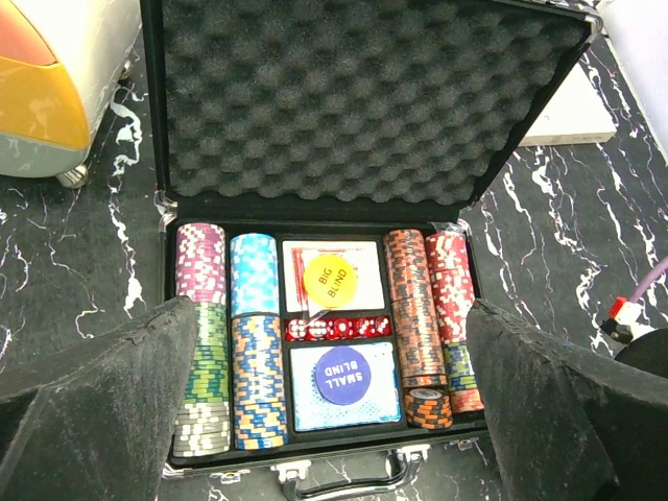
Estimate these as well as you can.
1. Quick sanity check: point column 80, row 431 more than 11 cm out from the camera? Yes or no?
no
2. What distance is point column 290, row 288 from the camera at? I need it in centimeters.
39.5 cm
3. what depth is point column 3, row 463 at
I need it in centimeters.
6.3 cm
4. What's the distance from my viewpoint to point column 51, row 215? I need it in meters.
0.386 m
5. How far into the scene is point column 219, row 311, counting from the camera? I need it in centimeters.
35.5 cm
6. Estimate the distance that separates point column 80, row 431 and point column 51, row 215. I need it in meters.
0.368 m
